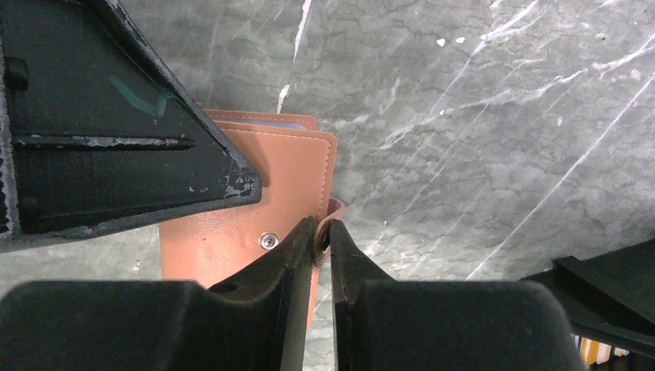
**Quick one: depth of the spot at pixel (402, 325) in centimetres? A rough figure will do.**
3

**Quick one: depth of the spot at pixel (417, 244) in centimetres? A rough figure will do.**
21

**Quick one: depth of the spot at pixel (159, 149) in centimetres? A rough figure will do.**
10

**Quick one: depth of the spot at pixel (190, 161) in centimetres? A rough figure will do.**
11

